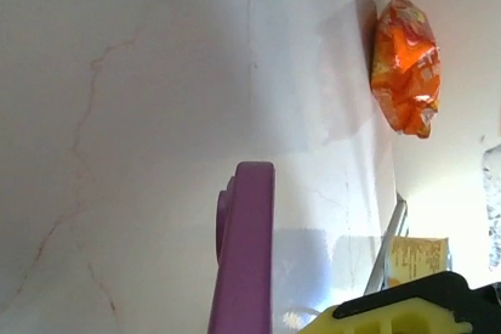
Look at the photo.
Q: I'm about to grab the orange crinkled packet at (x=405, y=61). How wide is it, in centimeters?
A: 6 cm
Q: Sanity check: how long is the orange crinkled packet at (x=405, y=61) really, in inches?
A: 5 in
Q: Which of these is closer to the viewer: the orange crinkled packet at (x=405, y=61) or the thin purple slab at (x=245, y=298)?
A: The thin purple slab
